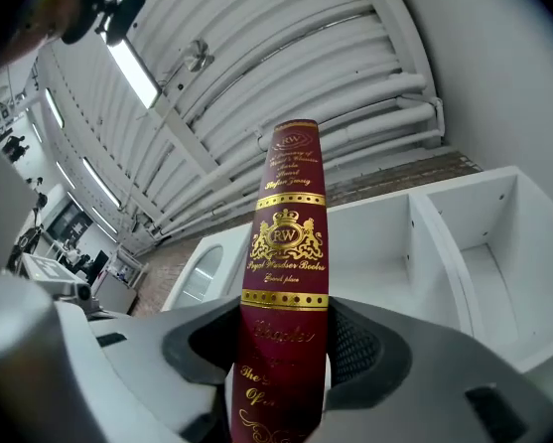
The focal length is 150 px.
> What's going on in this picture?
A gripper holds up a dark red book with gold decoration on its spine, in front of white shelving in a room with a ridged white ceiling and strip lights.
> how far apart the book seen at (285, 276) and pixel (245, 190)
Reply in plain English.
A string stretched from the book seen at (285, 276) to pixel (245, 190) would measure 125.5 centimeters.
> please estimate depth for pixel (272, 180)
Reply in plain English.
From the viewpoint of this photo, pixel (272, 180) is 10.3 centimeters away.
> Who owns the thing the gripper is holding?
Can't tell from the photo.
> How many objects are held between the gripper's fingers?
There is one object between the fingers.
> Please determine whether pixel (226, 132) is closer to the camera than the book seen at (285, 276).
nope
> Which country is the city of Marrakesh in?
Morocco
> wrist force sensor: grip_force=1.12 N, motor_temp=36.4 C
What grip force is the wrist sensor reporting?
1.12 N
